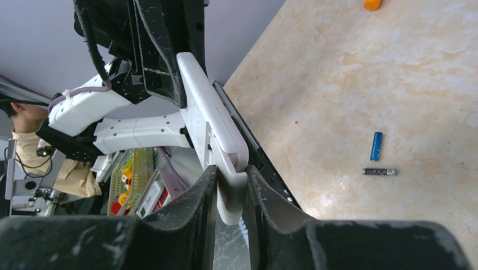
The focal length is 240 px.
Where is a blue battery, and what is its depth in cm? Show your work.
Position in the image: (377, 137)
Endpoints: (373, 160), (379, 132)
Apparent span = sqrt((379 - 373)^2 + (160 - 132)^2) = 29 px
Actual span ≈ 4.2 cm
Depth = focal length * actual span / apparent span = 240 * 4.2 / 29 = 34.8 cm
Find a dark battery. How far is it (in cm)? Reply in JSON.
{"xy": [384, 171], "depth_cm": 32.6}
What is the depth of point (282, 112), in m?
0.526
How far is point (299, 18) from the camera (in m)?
0.596
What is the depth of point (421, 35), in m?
0.361
